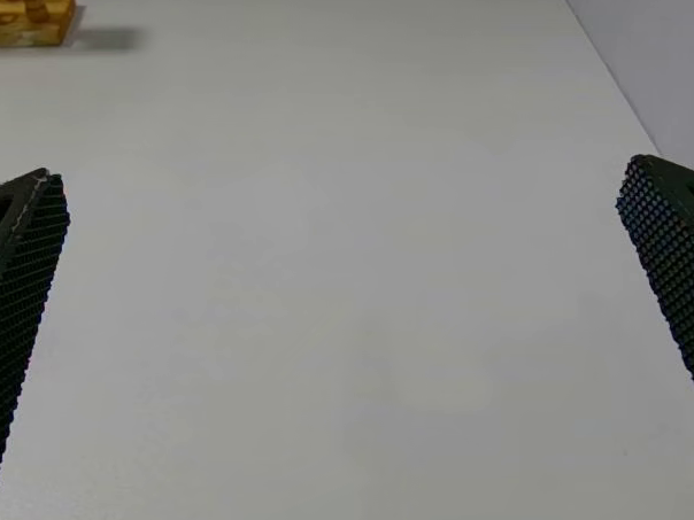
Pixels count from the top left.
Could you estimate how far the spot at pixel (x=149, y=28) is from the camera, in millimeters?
574
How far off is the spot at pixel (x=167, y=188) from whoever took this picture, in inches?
16.6
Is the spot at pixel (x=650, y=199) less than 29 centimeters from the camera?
yes
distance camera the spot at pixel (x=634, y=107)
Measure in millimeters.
544
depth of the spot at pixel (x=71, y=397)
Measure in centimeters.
29.7
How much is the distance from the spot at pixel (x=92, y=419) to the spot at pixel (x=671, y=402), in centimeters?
25.5
